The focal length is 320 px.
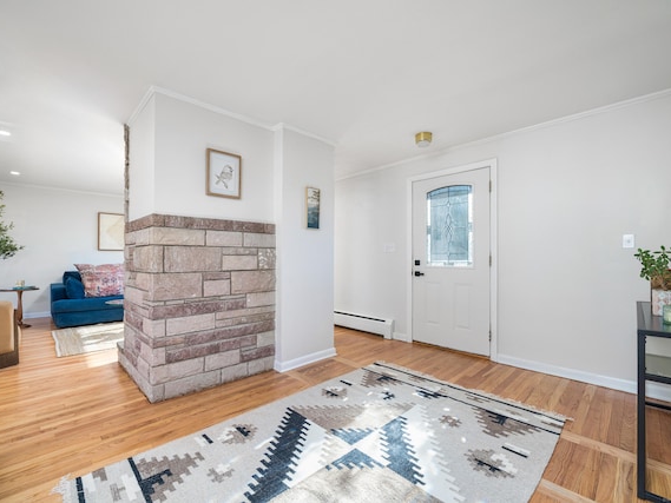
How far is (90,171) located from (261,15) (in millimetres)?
4307

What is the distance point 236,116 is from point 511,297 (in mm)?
3133

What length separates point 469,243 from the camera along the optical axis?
3.51 metres

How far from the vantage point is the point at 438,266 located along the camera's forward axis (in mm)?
3779

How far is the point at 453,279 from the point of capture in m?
3.64

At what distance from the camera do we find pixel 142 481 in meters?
1.48

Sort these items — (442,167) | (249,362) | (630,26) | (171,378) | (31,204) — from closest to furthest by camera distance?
(630,26), (171,378), (249,362), (442,167), (31,204)

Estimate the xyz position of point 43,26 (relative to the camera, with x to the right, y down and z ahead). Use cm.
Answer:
(-163, -126, 172)

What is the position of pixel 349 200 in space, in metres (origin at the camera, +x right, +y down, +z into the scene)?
(0.20, -0.76, 4.76)

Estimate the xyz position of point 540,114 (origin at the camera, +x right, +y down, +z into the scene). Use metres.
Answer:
(1.80, -1.20, 2.84)

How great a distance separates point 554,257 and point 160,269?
3.35 m

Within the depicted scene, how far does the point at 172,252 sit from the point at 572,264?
11.0 feet

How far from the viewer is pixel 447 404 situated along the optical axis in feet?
7.64

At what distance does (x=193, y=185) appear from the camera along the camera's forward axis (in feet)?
8.30

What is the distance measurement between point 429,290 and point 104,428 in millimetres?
3274

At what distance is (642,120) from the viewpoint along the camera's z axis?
2.56 meters

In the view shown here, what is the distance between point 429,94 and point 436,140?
102 cm

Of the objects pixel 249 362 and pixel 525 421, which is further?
pixel 249 362

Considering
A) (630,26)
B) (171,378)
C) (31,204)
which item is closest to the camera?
(630,26)

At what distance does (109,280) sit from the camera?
5302mm

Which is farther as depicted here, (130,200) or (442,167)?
(442,167)

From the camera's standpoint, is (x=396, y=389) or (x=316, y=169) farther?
(x=316, y=169)

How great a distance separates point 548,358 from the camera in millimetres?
2963
